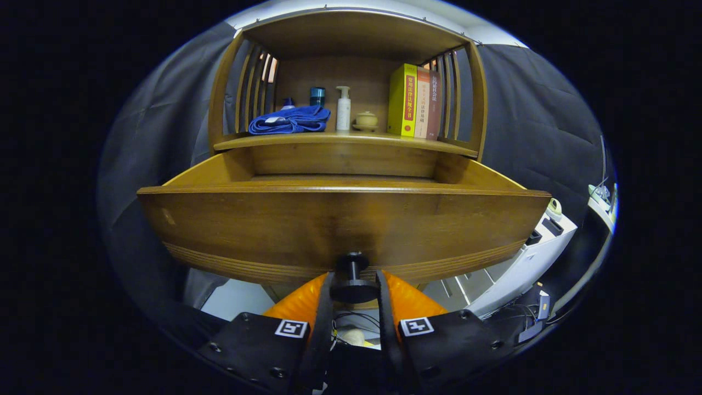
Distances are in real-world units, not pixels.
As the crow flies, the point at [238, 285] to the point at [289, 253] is 108.6 centimeters.
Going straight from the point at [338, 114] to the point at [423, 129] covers 29.7 centimeters.
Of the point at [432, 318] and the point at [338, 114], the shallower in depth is the point at [432, 318].
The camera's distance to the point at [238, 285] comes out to 82.4 centimeters.
